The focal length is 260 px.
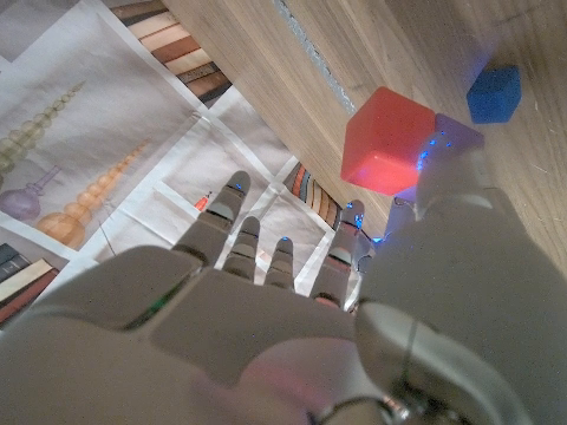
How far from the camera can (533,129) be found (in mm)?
191

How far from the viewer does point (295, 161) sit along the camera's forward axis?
60.4 cm

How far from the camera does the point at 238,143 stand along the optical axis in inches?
21.57

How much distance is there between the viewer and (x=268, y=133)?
571mm

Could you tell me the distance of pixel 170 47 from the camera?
497 millimetres

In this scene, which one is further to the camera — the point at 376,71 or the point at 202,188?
the point at 202,188

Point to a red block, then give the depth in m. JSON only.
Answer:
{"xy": [390, 141], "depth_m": 0.145}

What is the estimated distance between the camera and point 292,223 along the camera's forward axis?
1.942ft

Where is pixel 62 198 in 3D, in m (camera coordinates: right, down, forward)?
(-0.337, -0.018, 0.458)

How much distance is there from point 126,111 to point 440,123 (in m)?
0.492

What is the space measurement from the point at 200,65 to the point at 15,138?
0.288 metres

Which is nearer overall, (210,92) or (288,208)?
(210,92)

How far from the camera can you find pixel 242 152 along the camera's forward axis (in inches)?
21.78

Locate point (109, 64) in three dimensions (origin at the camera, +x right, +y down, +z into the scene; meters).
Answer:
(-0.273, -0.218, 0.470)

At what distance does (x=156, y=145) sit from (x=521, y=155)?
0.517m

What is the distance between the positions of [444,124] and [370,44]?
14.0 cm

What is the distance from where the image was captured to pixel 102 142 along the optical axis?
0.471 meters
